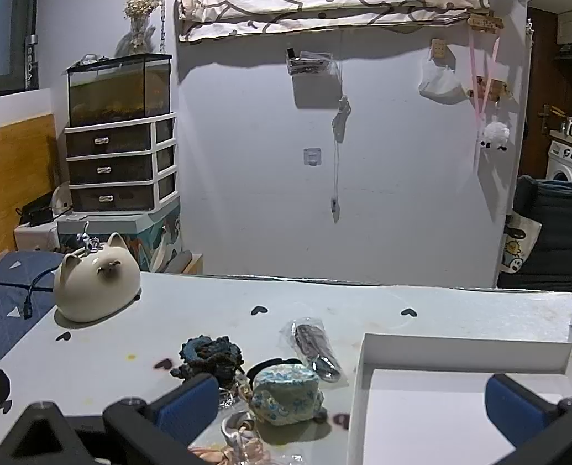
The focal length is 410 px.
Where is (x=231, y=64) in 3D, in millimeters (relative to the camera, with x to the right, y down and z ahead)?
(-191, -545, 1260)

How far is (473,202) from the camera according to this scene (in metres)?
1.27

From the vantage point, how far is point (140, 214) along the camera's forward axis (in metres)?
1.21

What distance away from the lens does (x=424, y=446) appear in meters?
0.40

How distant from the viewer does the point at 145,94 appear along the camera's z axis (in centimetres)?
114.6

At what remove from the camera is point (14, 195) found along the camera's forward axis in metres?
1.23

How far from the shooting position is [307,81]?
1241 mm

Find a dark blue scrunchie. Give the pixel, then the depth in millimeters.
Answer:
[210,355], 500 millimeters

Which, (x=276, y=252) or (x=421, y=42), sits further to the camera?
(x=276, y=252)

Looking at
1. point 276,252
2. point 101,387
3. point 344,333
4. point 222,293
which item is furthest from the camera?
point 276,252

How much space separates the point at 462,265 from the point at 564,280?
48.1 centimetres

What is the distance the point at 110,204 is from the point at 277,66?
0.68 metres

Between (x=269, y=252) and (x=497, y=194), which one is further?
(x=269, y=252)

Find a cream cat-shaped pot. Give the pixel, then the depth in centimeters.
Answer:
(95, 285), 66.1 centimeters

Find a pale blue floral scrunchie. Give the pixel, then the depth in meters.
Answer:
(287, 396), 0.431 meters

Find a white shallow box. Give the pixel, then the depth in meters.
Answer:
(463, 423), 0.423 meters

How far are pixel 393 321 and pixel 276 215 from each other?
0.82 metres

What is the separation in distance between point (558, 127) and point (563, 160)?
38.4 centimetres

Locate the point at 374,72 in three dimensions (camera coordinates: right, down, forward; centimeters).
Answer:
(25.7, -50.3, 119.3)

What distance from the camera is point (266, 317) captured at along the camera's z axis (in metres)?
0.68

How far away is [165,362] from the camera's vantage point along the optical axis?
22.40 inches
